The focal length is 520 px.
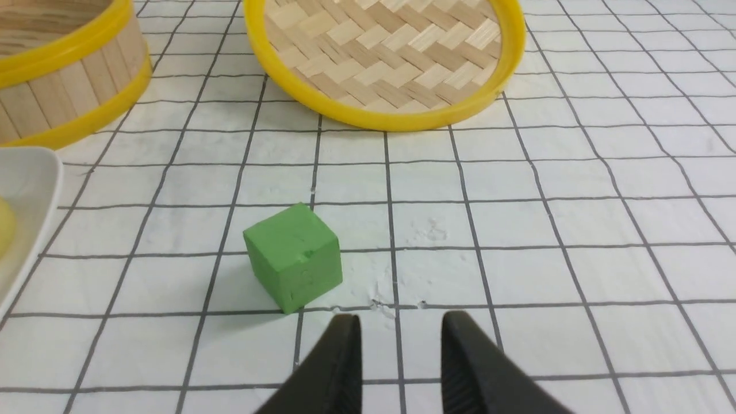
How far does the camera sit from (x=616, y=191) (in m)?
0.33

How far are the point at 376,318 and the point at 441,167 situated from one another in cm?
13.0

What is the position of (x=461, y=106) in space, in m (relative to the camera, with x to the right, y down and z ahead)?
(0.061, -0.081, 0.384)

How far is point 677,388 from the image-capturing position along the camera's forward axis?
23.2cm

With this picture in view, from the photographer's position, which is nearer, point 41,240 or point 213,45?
point 41,240

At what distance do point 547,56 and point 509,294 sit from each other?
11.12 inches

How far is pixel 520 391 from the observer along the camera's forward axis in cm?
8.2

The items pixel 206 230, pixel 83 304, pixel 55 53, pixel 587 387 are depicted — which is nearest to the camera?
pixel 587 387

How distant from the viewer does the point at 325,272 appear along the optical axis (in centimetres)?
26.0

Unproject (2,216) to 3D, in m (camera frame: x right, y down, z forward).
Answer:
(-0.196, 0.000, 0.272)

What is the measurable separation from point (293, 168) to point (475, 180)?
0.396ft

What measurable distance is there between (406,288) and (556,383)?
8.4 centimetres

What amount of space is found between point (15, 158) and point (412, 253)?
0.815ft

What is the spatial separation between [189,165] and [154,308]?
118 millimetres

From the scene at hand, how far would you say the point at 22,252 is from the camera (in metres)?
0.28

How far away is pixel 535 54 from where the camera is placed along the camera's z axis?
47.1 cm

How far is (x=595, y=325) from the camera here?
25.7 centimetres

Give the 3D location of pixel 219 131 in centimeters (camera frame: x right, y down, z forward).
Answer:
(-11.6, -6.2, 38.0)

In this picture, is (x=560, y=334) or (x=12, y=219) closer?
(x=560, y=334)

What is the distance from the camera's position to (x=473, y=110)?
390 mm

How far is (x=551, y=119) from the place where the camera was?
392 millimetres

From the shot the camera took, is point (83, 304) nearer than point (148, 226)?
Yes

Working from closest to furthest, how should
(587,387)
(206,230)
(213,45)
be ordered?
(587,387), (206,230), (213,45)
